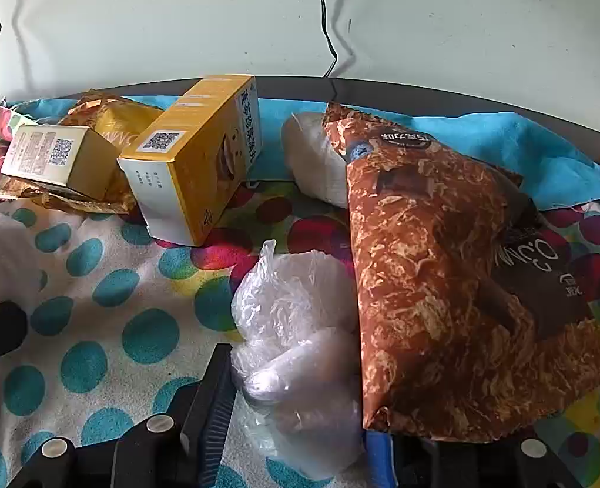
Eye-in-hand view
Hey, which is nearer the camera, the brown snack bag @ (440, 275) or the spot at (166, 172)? The brown snack bag @ (440, 275).
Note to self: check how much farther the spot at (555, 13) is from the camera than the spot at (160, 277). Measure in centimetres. 5.2 cm.
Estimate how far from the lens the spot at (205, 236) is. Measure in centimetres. 16.4 cm.
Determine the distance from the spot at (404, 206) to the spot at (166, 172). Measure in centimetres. 8.9 cm.
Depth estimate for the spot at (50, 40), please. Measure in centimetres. 28.4 cm.
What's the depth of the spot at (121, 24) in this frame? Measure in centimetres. 27.5 cm.
